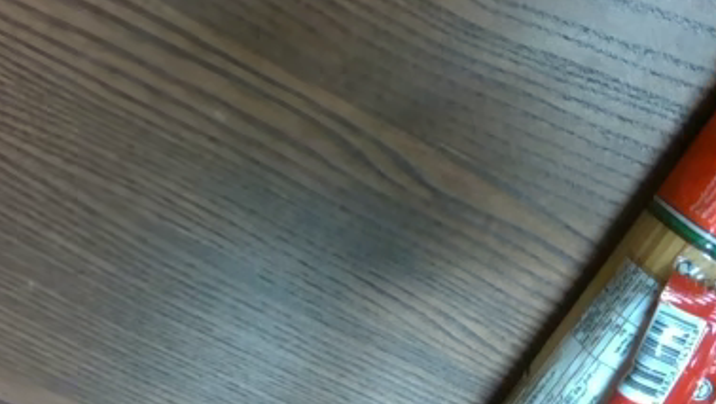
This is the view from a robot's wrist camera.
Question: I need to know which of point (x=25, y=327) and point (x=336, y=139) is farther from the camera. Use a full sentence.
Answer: Checking point (x=25, y=327) against point (x=336, y=139), the farther from the camera turns out to be point (x=25, y=327).

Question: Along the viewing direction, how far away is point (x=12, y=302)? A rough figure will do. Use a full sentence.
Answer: The estimated depth of point (x=12, y=302) from the camera is 252 millimeters.

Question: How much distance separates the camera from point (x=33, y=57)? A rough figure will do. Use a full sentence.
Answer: Seen from the camera, point (x=33, y=57) lies at a depth of 222 millimeters.

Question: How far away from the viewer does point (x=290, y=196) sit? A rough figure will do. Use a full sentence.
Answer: The estimated depth of point (x=290, y=196) from the camera is 223 millimeters.

